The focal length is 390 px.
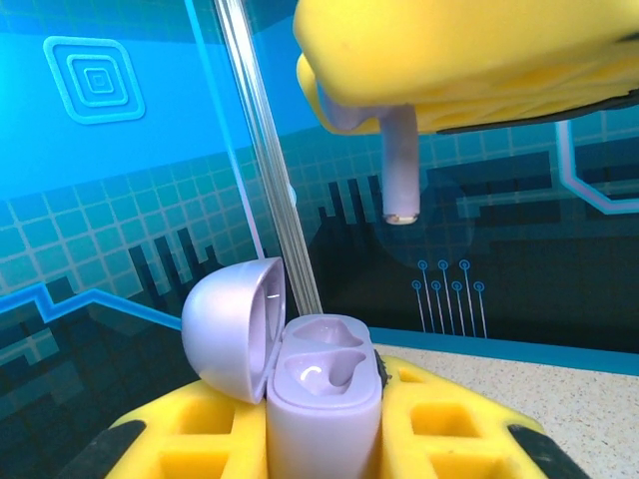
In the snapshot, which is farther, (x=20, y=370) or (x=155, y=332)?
(x=155, y=332)

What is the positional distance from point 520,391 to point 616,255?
0.223 m

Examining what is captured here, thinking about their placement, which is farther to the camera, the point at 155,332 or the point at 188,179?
the point at 188,179

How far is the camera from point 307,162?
2.479ft

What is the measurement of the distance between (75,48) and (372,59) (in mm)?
633

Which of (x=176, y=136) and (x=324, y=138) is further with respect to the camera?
(x=324, y=138)

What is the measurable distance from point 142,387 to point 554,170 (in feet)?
2.183

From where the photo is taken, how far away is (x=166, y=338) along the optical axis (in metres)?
0.609

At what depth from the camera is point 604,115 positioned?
0.474 metres

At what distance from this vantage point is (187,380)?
63.2 centimetres

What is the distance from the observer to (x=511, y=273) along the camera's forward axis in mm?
604

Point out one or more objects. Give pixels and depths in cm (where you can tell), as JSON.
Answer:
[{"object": "open purple charging case", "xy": [321, 394]}, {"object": "purple earbud", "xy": [400, 169], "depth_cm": 6.0}]

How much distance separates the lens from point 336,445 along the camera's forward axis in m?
0.058

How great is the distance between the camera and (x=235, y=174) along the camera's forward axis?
73.5 centimetres

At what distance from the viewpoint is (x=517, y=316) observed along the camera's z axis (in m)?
0.620

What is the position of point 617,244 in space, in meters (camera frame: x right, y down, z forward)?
(0.397, 0.008, 0.512)

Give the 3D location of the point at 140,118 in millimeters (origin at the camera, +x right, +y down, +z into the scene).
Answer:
(-276, -186, 594)

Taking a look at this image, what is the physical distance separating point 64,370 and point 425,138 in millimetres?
606
